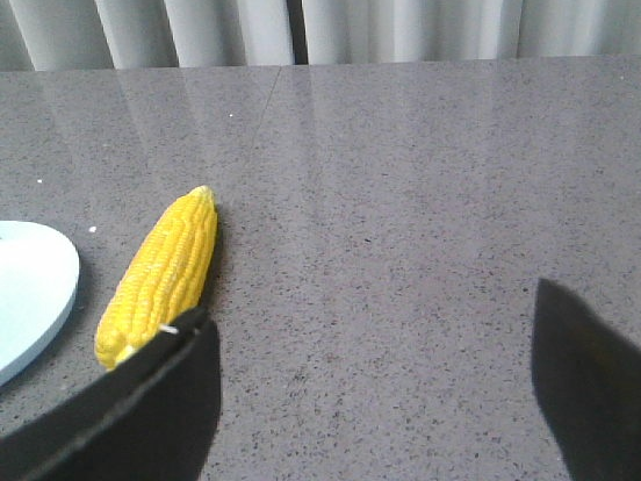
The corn seen at (160,284) is located 28 cm from the end effector's fingertips.
Looking down the gripper's axis, the fingertips are behind the plate seen at (40,263) by 29 cm.
Lining my fingers up with the plate seen at (40,263) takes a sideways move of 25 cm left.
